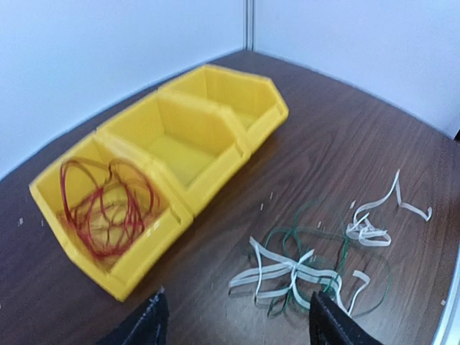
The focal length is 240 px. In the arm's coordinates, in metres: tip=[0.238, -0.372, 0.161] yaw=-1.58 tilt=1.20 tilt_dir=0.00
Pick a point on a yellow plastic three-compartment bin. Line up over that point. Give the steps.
Yellow plastic three-compartment bin: pixel (192, 132)
Spot straight below the gripper: (241, 341)
Gap right in the picture: about -0.072 m
Gap up in the picture: about 0.271 m
Picture right, in the arm's axes = (cos(yaw), sin(yaw)) = (cos(-1.58), sin(-1.58)) = (-0.009, -1.000)
Picture up, in the arm's axes = (-sin(yaw), cos(yaw)) = (1.000, -0.009)
Move = gap right * picture right + gap up * picture up = -0.072 * (-0.009, -1.000) + 0.271 * (1.000, -0.009) = (0.272, 0.070) m
New position = tip + move = (0.238, -0.372) + (0.272, 0.070) = (0.510, -0.302) m
Length of the move = sqrt(0.272^2 + 0.070^2) = 0.281 m
Lined up to begin with (within 0.02 m)? 0.281 >= 0.02, so no
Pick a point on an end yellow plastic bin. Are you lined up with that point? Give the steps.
End yellow plastic bin: pixel (251, 97)
Spot straight below the gripper: (241, 341)
Gap right in the picture: about 0.022 m
Gap up in the picture: about 0.354 m
Picture right, in the arm's axes = (cos(yaw), sin(yaw)) = (cos(-1.58), sin(-1.58)) = (-0.009, -1.000)
Picture up, in the arm's axes = (-sin(yaw), cos(yaw)) = (1.000, -0.009)
Move = gap right * picture right + gap up * picture up = 0.022 * (-0.009, -1.000) + 0.354 * (1.000, -0.009) = (0.354, -0.025) m
New position = tip + move = (0.238, -0.372) + (0.354, -0.025) = (0.592, -0.397) m
Length of the move = sqrt(0.354^2 + (-0.025)^2) = 0.355 m
Lined up (within 0.02 m)? 0.355 >= 0.02, so no
